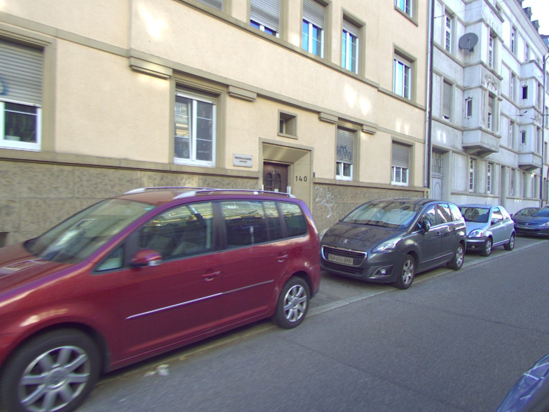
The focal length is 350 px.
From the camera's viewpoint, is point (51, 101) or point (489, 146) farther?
point (489, 146)

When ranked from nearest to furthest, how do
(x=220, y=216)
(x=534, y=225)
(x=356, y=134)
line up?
(x=220, y=216)
(x=356, y=134)
(x=534, y=225)

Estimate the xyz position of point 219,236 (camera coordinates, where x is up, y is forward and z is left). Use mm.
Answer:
(-286, 3429, 549)

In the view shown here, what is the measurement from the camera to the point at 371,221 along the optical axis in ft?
23.4

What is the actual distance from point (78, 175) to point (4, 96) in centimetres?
160

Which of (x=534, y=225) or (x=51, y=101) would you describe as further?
(x=534, y=225)

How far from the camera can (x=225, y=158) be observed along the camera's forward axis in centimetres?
823

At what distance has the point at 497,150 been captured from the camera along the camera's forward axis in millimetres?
22940

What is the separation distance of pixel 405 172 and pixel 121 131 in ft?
40.5

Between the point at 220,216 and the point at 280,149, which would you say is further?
the point at 280,149

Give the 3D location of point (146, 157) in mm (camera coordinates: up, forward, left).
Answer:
(953, 6925, 2603)

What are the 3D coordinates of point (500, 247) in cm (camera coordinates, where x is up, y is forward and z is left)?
(-136, 1241, -774)

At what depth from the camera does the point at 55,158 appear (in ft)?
18.7

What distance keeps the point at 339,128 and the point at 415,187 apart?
524cm

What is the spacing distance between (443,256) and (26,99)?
333 inches

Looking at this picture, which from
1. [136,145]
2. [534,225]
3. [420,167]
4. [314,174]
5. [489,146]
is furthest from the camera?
[489,146]

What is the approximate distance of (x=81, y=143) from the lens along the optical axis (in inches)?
239

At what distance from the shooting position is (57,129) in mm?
5789

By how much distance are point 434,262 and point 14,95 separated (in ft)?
27.5

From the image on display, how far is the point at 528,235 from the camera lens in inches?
673

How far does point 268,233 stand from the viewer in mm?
4126

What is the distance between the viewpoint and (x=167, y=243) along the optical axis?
408 cm

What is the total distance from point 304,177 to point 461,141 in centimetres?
1242
